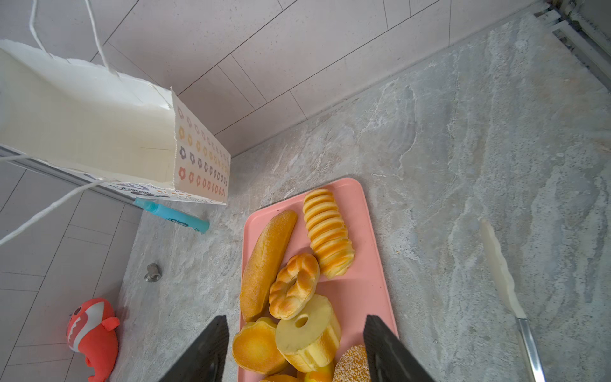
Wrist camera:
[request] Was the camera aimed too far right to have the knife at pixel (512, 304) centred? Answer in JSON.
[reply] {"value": "no"}
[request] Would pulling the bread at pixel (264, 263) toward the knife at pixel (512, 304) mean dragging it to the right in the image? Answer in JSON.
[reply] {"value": "yes"}
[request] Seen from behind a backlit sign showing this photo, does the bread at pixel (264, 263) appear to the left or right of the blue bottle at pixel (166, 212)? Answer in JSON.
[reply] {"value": "left"}
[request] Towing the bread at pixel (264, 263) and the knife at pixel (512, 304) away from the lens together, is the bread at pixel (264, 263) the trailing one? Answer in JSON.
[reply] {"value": "no"}
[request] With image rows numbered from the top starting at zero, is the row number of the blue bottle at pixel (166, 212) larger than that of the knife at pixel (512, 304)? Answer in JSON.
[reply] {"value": "no"}
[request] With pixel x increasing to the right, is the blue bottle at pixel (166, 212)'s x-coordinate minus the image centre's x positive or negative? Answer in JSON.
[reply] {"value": "negative"}
